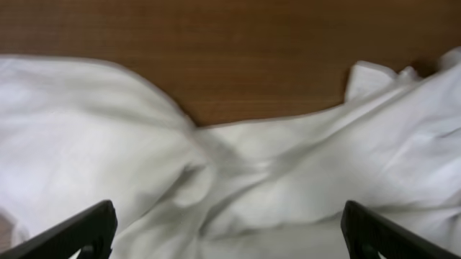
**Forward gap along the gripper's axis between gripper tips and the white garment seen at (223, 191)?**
76 mm

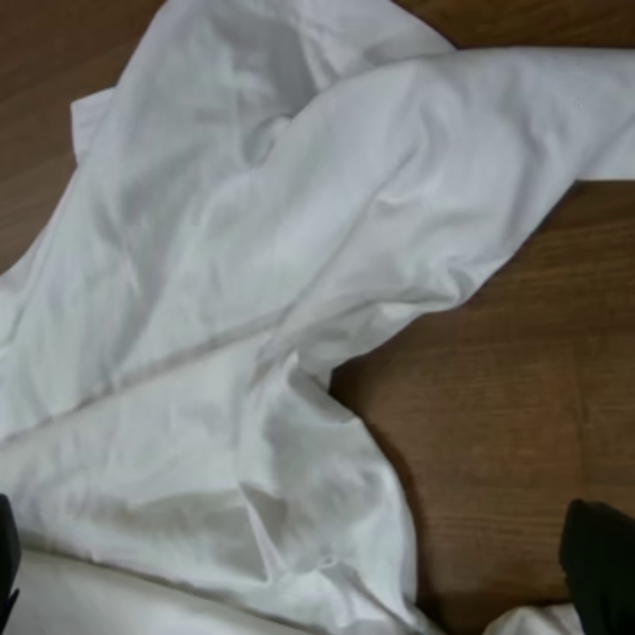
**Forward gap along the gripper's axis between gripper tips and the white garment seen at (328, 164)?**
184 mm

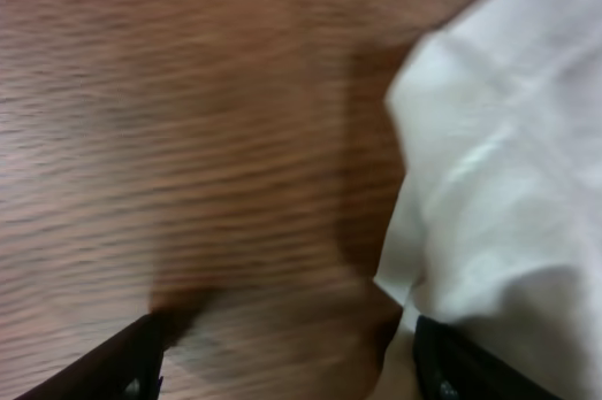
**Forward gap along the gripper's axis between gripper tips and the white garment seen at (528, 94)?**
17 mm

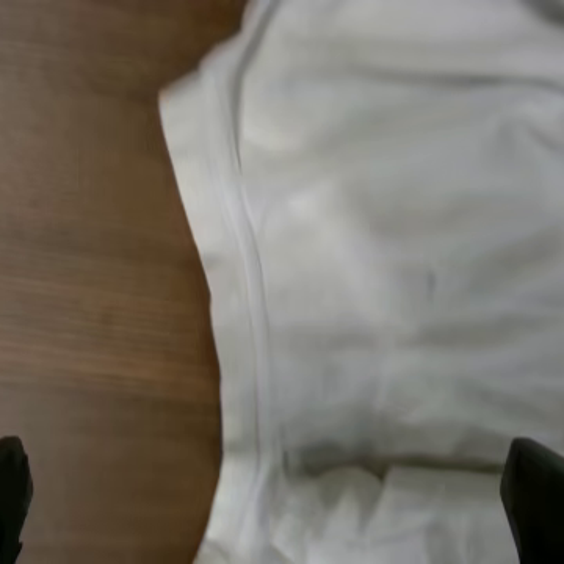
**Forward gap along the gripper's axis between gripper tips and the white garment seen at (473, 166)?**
116 mm

